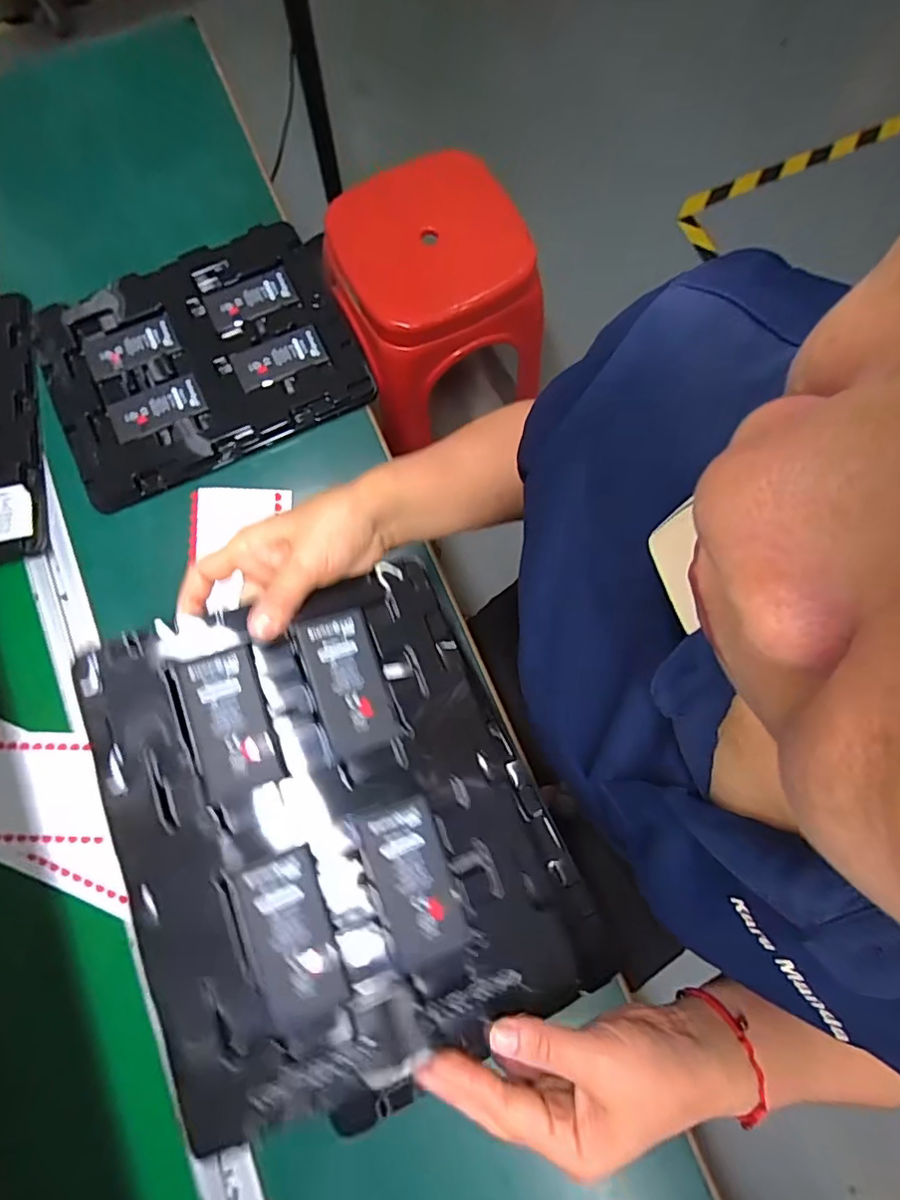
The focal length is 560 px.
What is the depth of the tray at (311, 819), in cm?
33.4
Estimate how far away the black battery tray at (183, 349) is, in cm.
53.9
